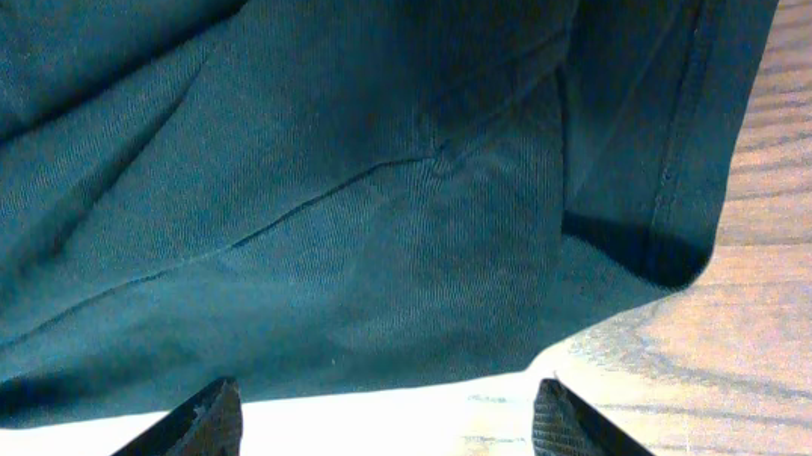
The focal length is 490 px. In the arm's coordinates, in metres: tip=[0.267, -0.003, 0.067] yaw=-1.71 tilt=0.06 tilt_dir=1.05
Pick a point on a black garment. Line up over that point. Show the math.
Black garment: at (313, 181)
Spot straight below the gripper: (400, 260)
Gap right in the image: about -0.027 m
Gap up in the image: about 0.027 m
Image right, in the arm's axes = (cos(yaw), sin(yaw)) = (cos(-1.71), sin(-1.71)) = (-0.139, -0.990)
Image up, in the arm's axes = (-sin(yaw), cos(yaw)) = (0.990, -0.139)
Move = gap right * image right + gap up * image up = -0.027 * (-0.139, -0.990) + 0.027 * (0.990, -0.139) = (0.030, 0.023) m
New position = tip + move = (0.267, -0.003) + (0.030, 0.023) = (0.297, 0.020) m
Length of the move = sqrt(0.030^2 + 0.023^2) = 0.038 m
Lined up before the move (within 0.02 m)? 0.038 >= 0.02, so no
